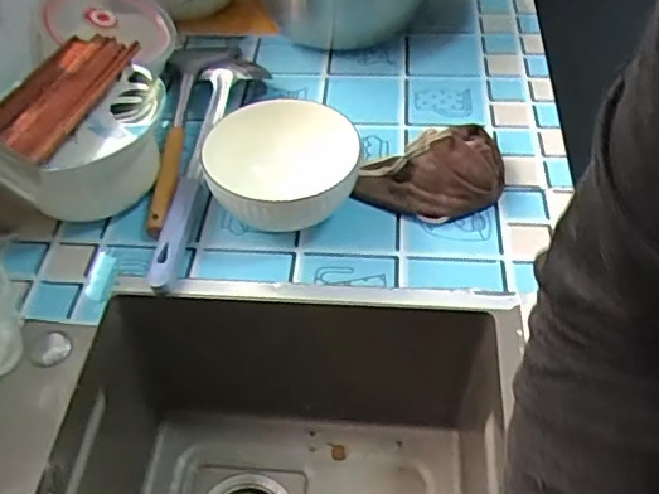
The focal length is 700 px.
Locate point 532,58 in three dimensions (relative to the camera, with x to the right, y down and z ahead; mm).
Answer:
(252, -234, 871)

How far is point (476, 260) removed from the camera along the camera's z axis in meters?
0.665

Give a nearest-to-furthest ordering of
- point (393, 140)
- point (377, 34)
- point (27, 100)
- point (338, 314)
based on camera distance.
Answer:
point (338, 314) → point (27, 100) → point (393, 140) → point (377, 34)

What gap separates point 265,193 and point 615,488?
503mm

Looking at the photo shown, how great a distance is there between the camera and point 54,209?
67.1 cm

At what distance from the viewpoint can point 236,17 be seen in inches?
36.03

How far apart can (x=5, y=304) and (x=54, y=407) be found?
0.319 ft

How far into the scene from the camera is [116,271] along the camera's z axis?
2.184 feet

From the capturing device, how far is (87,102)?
678 millimetres

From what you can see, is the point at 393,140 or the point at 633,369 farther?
the point at 393,140

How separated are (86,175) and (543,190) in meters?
0.445

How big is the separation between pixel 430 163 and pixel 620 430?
0.427 meters

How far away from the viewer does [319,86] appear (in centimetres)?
87.1

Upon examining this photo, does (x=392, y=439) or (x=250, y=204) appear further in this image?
(x=392, y=439)

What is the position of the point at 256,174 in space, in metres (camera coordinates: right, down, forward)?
(-0.074, -0.074, 0.711)

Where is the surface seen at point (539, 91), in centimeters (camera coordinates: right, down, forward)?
(24.7, -18.3, 82.2)

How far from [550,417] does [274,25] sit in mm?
724

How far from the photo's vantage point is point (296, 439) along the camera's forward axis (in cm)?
76.5

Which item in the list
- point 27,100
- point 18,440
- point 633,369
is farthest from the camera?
point 27,100

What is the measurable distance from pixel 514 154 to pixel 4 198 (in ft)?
1.746

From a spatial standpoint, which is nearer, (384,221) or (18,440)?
(18,440)

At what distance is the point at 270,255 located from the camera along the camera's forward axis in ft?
2.219

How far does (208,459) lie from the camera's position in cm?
74.9
